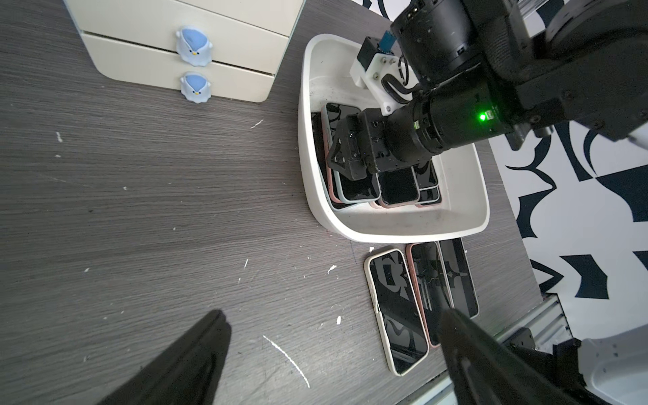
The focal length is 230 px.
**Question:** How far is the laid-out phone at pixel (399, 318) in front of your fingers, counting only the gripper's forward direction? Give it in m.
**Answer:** 0.16

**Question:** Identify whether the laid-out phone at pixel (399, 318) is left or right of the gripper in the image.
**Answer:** right

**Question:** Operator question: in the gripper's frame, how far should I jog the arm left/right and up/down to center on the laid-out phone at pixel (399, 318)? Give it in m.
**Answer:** right by 0.10 and down by 0.21

